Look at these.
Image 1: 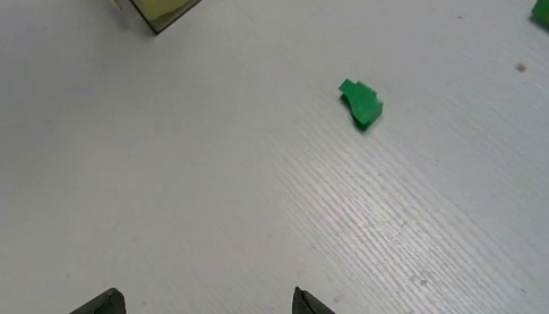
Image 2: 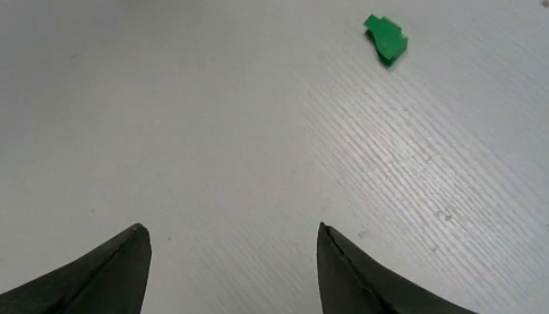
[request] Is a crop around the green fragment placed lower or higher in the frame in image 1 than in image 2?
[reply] lower
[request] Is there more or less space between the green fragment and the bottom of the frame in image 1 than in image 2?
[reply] less
